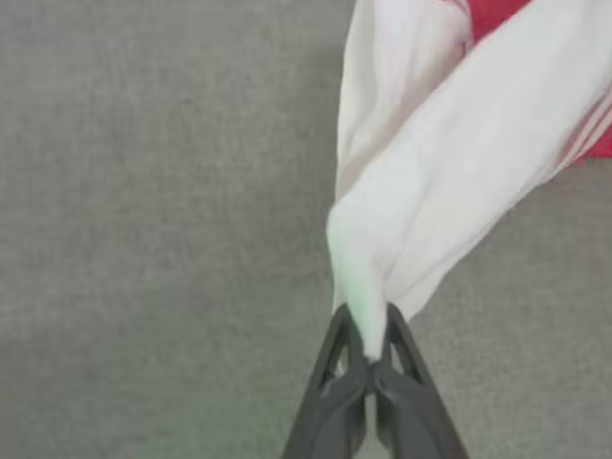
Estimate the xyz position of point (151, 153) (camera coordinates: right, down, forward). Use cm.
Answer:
(-6.8, -3.4, 21.3)

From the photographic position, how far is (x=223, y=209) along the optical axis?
20.1 cm

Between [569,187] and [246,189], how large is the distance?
145mm

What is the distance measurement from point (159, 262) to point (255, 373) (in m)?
0.060

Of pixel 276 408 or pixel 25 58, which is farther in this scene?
pixel 25 58

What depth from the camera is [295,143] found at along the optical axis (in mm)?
209

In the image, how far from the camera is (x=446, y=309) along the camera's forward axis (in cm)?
18.0

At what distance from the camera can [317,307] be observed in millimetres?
184

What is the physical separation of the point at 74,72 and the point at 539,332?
0.243m

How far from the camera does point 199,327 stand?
18.5cm

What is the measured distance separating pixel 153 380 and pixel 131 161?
95mm

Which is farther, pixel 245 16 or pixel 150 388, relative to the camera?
pixel 245 16

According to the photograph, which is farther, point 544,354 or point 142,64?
point 142,64

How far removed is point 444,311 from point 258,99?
128mm

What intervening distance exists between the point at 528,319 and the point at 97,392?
0.567 feet

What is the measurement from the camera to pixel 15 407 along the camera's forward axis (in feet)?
0.607

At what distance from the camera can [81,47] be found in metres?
0.238

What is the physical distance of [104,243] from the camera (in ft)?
0.657

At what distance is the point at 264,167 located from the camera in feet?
0.676

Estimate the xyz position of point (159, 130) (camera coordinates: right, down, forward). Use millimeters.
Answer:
(-65, -44, 217)

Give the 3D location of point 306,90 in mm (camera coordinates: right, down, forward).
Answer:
(1, -66, 219)
